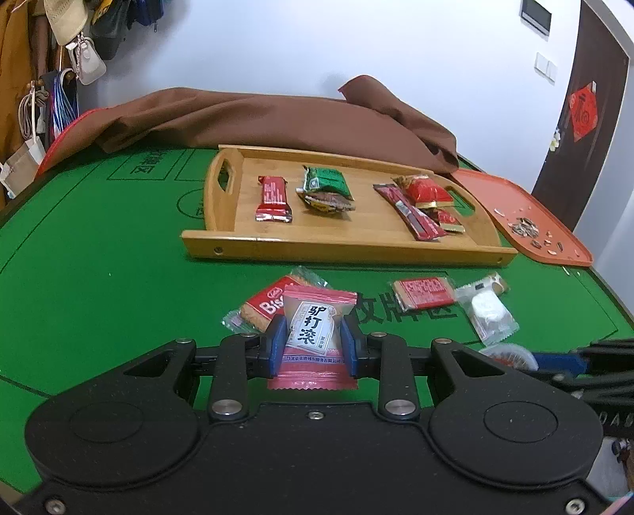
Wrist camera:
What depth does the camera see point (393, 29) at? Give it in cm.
Approximately 81.4 centimeters.

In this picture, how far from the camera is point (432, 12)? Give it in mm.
That's 770 millimeters.

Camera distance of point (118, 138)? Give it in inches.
The depth is 15.7 inches.

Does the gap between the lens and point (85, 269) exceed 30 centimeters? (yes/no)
No

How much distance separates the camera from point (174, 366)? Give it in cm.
7.5 centimeters, roughly.

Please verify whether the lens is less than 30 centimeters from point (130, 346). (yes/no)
Yes

